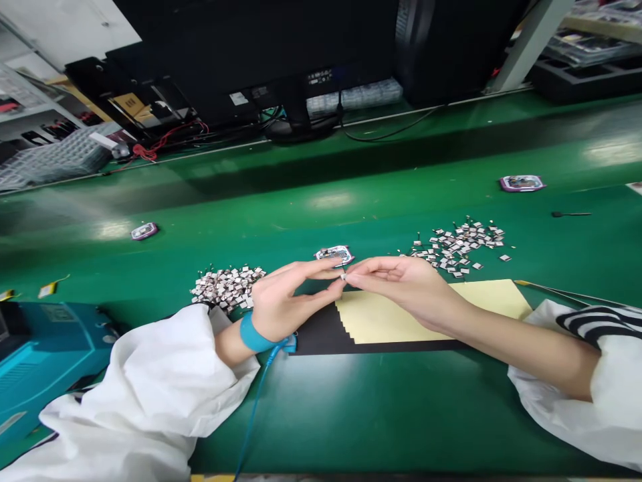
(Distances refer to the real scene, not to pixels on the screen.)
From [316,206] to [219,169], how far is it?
0.515 meters

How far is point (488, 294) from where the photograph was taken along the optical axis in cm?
24.3

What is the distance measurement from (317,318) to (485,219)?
0.288 meters

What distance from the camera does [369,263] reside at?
0.207m

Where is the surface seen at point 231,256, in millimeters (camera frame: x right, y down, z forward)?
(-144, 33, 329)

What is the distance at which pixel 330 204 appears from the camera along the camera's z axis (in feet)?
1.236

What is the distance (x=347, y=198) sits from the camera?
0.380m

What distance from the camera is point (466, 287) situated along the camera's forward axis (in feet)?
0.818

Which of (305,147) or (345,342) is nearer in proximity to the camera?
(345,342)

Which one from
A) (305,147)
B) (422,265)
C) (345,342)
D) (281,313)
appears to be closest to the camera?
(281,313)

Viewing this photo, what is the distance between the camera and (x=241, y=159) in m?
0.648

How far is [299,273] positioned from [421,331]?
0.175m

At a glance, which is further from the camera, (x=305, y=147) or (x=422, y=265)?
(x=305, y=147)

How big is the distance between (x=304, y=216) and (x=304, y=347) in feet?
0.837

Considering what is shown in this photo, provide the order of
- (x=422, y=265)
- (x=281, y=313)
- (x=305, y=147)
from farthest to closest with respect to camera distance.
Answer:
(x=305, y=147) > (x=422, y=265) > (x=281, y=313)

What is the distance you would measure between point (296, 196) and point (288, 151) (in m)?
0.285

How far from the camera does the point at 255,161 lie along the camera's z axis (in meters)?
0.648

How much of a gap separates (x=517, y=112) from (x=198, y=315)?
742mm

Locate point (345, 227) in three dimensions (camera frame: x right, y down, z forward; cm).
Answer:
(3.9, -2.8, 33.3)

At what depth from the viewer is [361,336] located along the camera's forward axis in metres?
0.230

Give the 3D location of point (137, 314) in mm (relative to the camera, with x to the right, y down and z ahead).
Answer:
(-265, 141, 289)

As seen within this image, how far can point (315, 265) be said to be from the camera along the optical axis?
173mm
